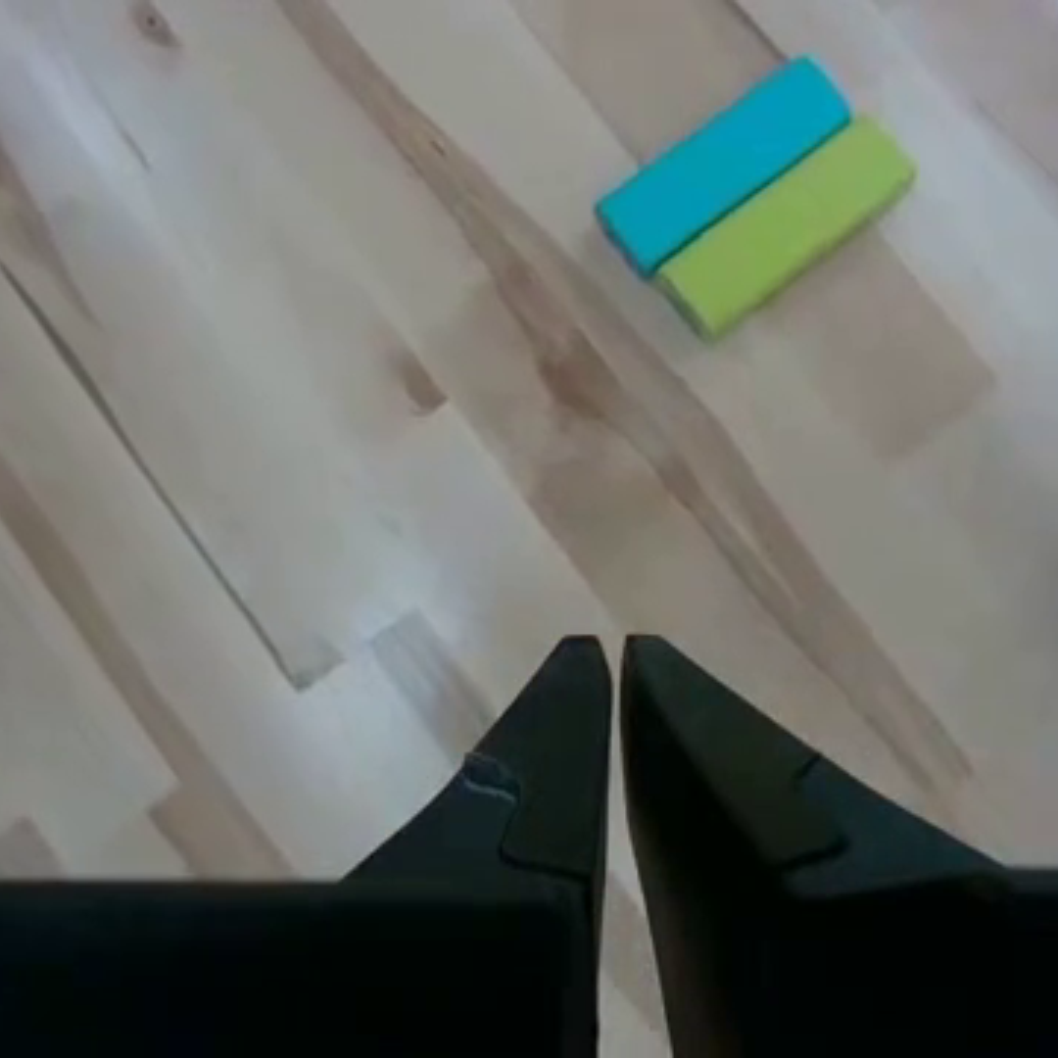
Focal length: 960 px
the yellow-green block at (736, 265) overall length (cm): 7.7
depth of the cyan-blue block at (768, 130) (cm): 27.4
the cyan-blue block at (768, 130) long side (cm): 7.8
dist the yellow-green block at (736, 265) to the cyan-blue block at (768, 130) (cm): 4.1
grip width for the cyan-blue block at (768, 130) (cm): 2.4
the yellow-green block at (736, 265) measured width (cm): 2.5
